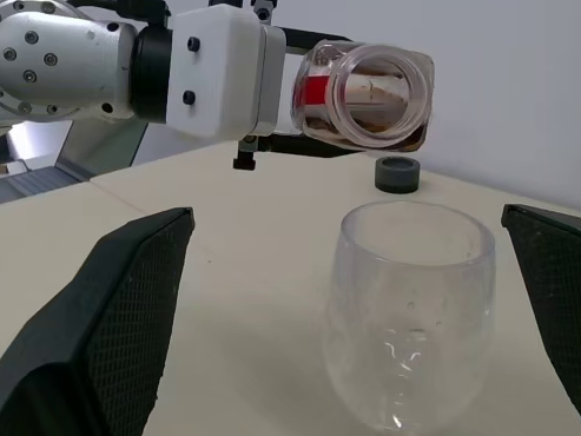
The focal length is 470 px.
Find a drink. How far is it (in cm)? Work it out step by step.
Position in the image: (371, 121)
Edges: (293, 90), (431, 103)
Size in the image = sqrt((431 - 293)^2 + (103 - 90)^2) = 139 px
Real size: about 5.5 cm
Depth = focal length * real size / size in the image = 470 * 5.5 / 139 = 18.6 cm
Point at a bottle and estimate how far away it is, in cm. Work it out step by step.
Position in the image: (362, 98)
Edges: (293, 90), (430, 103)
Size in the image = sqrt((430 - 293)^2 + (103 - 90)^2) = 138 px
Real size: about 5.4 cm
Depth = focal length * real size / size in the image = 470 * 5.4 / 138 = 18.4 cm
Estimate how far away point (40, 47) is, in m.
0.206
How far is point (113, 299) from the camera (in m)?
0.064
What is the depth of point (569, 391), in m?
0.079
